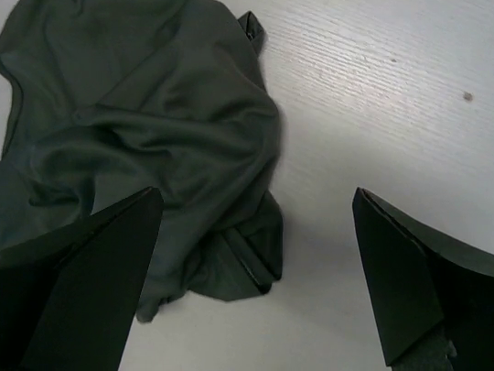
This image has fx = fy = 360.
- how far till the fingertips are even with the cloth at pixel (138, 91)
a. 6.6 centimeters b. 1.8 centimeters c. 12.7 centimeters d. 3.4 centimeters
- c
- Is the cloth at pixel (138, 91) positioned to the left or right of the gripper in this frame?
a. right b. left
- b
